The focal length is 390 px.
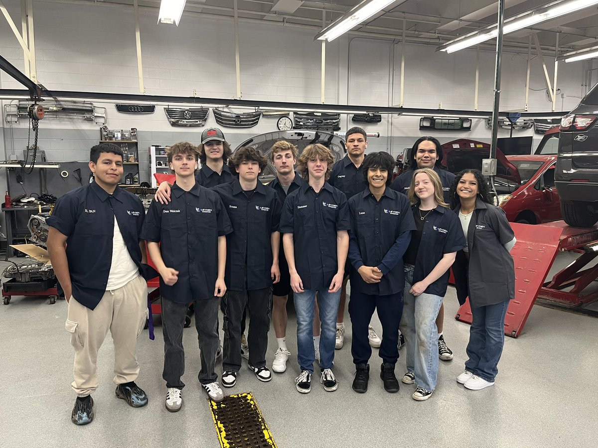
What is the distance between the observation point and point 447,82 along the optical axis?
10531 millimetres

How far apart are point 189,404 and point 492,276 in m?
2.10

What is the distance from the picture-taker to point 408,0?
8.12 metres

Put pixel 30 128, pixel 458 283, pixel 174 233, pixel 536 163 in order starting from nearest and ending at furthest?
pixel 174 233 < pixel 458 283 < pixel 536 163 < pixel 30 128

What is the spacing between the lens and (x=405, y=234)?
7.94 ft

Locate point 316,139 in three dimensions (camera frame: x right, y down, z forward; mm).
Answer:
(222, -1068, 4906)

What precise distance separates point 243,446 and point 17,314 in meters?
3.38

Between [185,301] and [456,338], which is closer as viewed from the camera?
[185,301]

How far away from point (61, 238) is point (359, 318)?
1.84 meters

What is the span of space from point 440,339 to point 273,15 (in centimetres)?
787

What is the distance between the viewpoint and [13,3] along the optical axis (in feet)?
24.4

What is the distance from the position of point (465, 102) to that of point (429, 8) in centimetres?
308

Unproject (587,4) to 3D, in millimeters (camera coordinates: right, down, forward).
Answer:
(3925, -2996, 5312)

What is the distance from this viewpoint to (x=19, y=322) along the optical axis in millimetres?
3900

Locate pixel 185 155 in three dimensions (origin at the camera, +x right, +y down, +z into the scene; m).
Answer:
(-0.69, -0.42, 2.35)

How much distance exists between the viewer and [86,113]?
792 cm

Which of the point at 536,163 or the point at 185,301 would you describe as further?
the point at 536,163

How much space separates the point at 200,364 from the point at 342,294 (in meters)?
1.30

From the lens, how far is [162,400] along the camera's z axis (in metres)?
2.53

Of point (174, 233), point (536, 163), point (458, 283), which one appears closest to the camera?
point (174, 233)

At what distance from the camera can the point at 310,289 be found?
254 centimetres

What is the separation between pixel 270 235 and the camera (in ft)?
8.67

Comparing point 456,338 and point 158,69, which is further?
point 158,69
